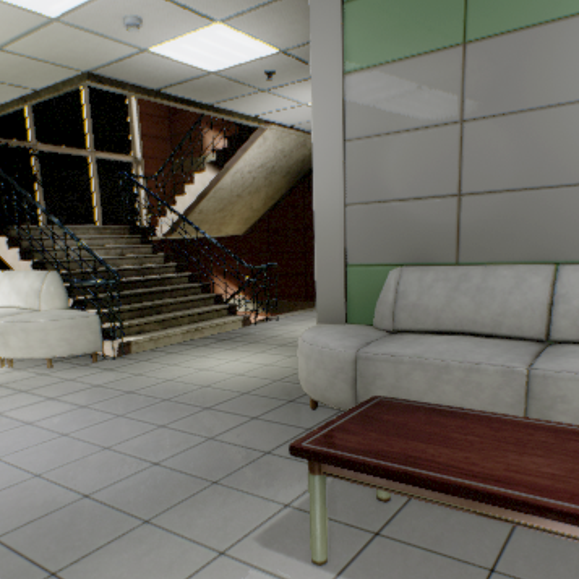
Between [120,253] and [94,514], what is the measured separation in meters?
6.95

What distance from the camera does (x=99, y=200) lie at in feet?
40.0

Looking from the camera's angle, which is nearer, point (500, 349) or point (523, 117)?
point (500, 349)

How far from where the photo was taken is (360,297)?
4451 millimetres

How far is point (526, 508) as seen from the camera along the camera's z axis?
59.6 inches

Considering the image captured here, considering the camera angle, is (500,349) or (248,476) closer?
(248,476)

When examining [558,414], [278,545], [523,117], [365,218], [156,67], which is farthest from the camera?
[156,67]

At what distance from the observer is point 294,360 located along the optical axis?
232 inches

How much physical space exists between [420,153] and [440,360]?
1691 millimetres

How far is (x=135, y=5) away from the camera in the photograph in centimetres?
462

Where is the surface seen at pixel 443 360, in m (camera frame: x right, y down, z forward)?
(0.94, 0.46, 3.18)

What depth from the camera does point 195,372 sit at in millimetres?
5495

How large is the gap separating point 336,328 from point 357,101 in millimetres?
1792

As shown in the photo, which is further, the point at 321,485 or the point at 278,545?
the point at 278,545

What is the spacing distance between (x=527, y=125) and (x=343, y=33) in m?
1.62

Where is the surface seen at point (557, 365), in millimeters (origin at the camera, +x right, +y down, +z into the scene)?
(1468, 440, 2876)

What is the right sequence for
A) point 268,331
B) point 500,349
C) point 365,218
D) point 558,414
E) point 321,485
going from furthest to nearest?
point 268,331 → point 365,218 → point 500,349 → point 558,414 → point 321,485

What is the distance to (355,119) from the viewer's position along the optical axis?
14.3 ft

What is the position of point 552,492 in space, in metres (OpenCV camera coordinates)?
(0.81, 0.64, 1.57)

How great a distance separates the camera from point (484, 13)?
3.79 metres

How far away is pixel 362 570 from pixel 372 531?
0.99 ft

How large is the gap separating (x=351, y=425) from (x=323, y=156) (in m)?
2.85

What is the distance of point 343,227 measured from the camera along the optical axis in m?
4.46
